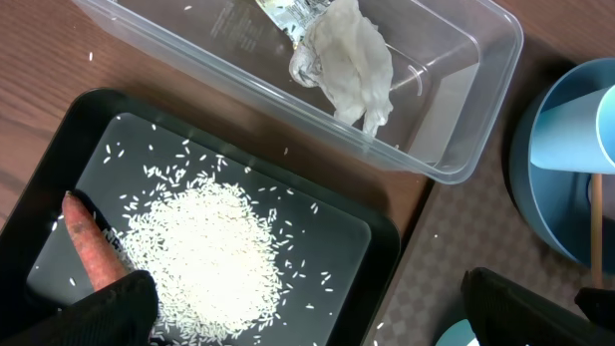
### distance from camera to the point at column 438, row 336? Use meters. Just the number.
0.310

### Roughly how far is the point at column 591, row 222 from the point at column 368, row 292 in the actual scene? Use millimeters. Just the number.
236

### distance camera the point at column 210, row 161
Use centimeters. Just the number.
27.7

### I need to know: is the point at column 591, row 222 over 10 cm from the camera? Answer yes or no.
yes

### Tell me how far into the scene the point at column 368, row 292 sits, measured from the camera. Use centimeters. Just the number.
28.2

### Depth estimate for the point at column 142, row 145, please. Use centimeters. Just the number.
26.8

